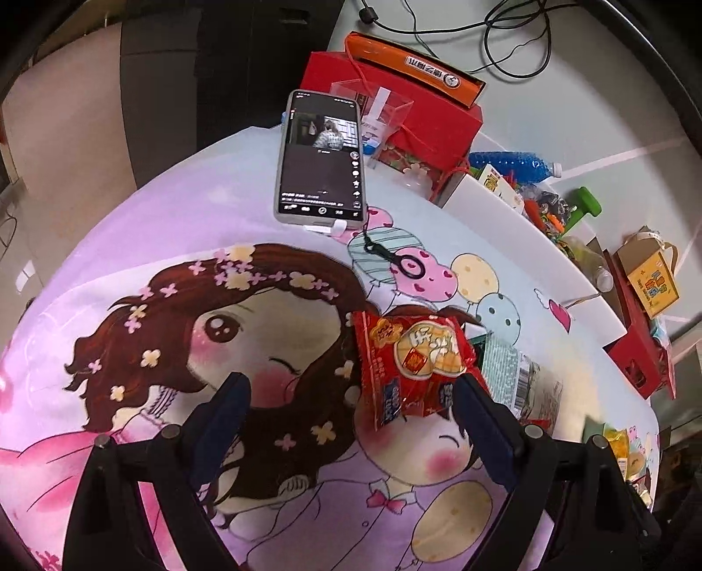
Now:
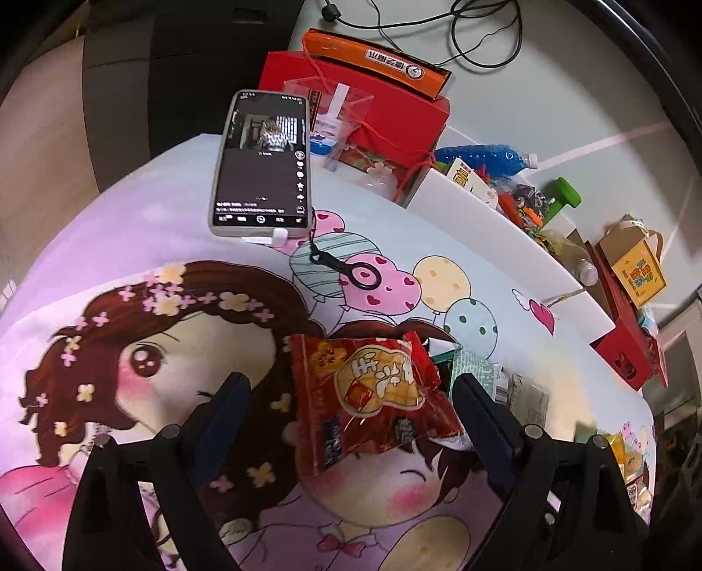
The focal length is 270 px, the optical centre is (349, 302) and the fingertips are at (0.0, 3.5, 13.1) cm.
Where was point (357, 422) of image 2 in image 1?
[413, 384]
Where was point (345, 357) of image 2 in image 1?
[402, 331]
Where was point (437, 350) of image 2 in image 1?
[471, 334]
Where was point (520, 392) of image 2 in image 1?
[538, 377]
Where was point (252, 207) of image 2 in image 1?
[315, 199]
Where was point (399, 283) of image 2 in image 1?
[440, 275]
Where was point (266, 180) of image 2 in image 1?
[326, 176]
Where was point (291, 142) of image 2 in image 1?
[346, 143]
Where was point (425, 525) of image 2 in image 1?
[456, 489]
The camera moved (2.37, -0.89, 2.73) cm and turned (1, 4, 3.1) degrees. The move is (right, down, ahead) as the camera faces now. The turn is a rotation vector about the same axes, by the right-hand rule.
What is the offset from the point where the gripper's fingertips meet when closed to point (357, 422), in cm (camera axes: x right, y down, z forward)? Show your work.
Match in image 1: (413, 384)
Lens distortion: too large to triangulate
Depth by eye ≈ 11.3 cm
Right of the camera ≈ 0.4 cm
Down from the camera ≈ 5.4 cm
From the fingertips = (right, down, depth) - fingertips = (0.4, 5.4, 11.3) - (0.0, 3.5, 13.1) = (0.4, 1.9, -1.8) cm
Would closing now pinch that exact spot? maybe
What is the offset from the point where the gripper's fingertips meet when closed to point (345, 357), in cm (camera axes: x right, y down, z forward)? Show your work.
Match in image 1: (402, 331)
Lens distortion: small
Corrected for the turn = (402, 331) rotated by (-1, -4, -3.1) degrees = (384, 333)
Disparity in x = 384 - 345 = 39 px
Pixels from centre = 384 - 349 = 35 px
Depth = (focal length · move right - pixels from centre · move ahead) / disparity = (270 · 2.37 - 35 · 2.73) / 39 = (639.9 - 95.55) / 39 = 544.35 / 39 = 14.0 cm
Right of the camera = (x - centre x) · depth / focal length = (345 - 349) · 14.0 / 270 = -0.2 cm
Down from the camera = (y - centre y) · depth / focal length = (357 - 302) · 14.0 / 270 = 2.9 cm
From the fingertips = (right, down, depth) - fingertips = (-0.2, 2.9, 14.0) - (0.0, 3.5, 13.1) = (-0.2, -0.6, 0.9) cm
Would closing now pinch that exact spot? maybe
